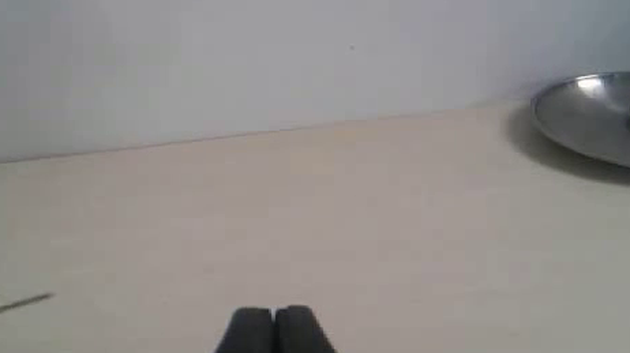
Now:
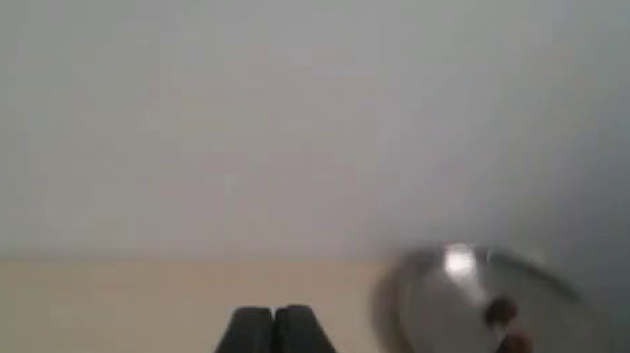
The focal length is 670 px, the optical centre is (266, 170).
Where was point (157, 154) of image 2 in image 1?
out of view
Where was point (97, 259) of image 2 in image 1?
[245, 109]
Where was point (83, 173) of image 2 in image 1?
[222, 11]
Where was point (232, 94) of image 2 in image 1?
out of view
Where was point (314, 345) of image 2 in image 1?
on the gripper
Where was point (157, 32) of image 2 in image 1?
out of view
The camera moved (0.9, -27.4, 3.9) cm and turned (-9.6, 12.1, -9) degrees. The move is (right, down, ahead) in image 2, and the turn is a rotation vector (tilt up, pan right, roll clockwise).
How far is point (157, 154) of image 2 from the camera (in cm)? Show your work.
In image 1: out of view, so can't triangulate
Estimated depth ~ 54.7 cm
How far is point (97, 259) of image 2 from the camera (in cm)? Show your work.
In image 1: (245, 109)
Lens distortion: small
Corrected for the turn = (245, 109) rotated by (9.6, -12.1, 9) degrees = (117, -25)
Disparity in y = -25 - 259 = -284 px
Pixels from centre = -25 - 170 = -195 px
Depth = (focal length * move down - pixels from centre * move ahead) / disparity = (670 * (-27.4) - (-195) * 3.9) / (-284) = (-18358 - (-760.5)) / (-284) = -17597.5 / (-284) = 62.0 cm
